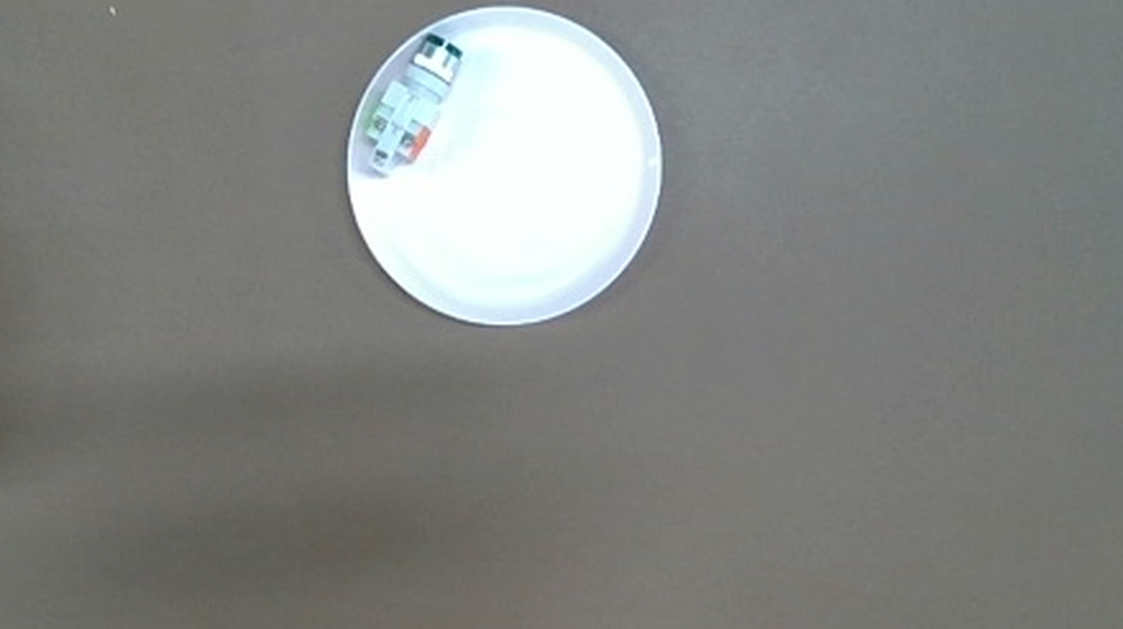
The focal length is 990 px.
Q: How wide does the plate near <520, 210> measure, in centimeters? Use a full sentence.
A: Side to side, the width of the plate near <520, 210> is about 18.4 centimeters.
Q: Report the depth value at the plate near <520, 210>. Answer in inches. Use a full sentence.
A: The plate near <520, 210> appears at a camera distance of 23.5 inches.
